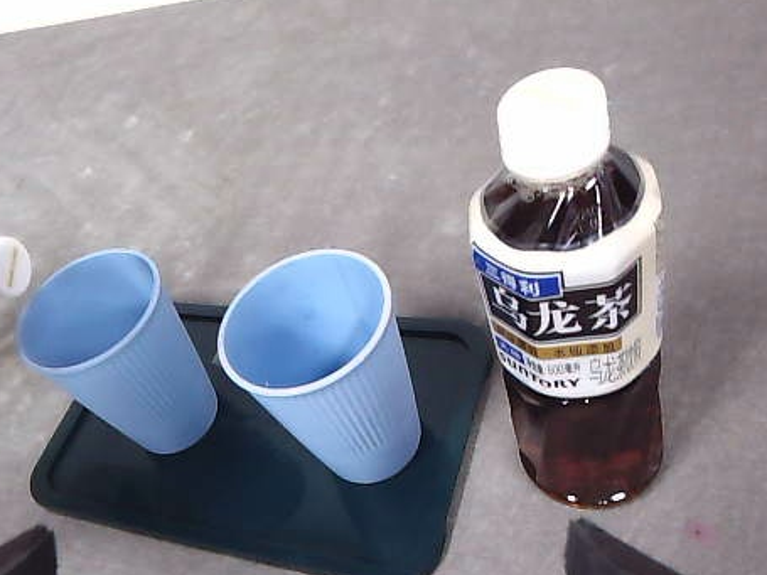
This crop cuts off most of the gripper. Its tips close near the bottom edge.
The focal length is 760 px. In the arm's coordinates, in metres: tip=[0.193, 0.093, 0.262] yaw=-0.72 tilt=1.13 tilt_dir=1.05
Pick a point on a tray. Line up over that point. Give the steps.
Tray: at (262, 501)
Going straight down, the gripper lands: below the image
Error right in the image ~ -0.122 m
Error up in the image ~ 0.163 m
Image right, in the arm's axes = (cos(yaw), sin(yaw)) = (cos(-0.72), sin(-0.72)) = (0.752, -0.659)
Image up, in the arm's axes = (-sin(yaw), cos(yaw)) = (0.659, 0.752)
Move = error right * image right + error up * image up = -0.122 * (0.752, -0.659) + 0.163 * (0.659, 0.752) = (0.016, 0.203) m
Target = tip + move = (0.193, 0.093) + (0.016, 0.203) = (0.209, 0.296) m
Length of the move = sqrt(0.016**2 + 0.203**2) = 0.204 m
Lined up before the move (within 0.02 m)? 0.204 >= 0.02, so no
